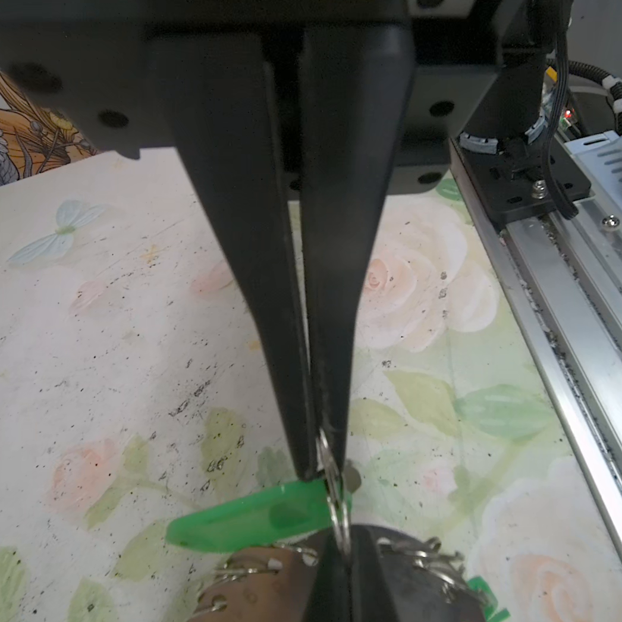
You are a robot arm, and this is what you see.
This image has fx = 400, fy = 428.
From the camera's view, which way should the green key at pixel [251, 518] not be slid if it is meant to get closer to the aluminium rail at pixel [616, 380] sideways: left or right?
Left

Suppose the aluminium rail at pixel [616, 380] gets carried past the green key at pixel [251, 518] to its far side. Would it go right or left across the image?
Left

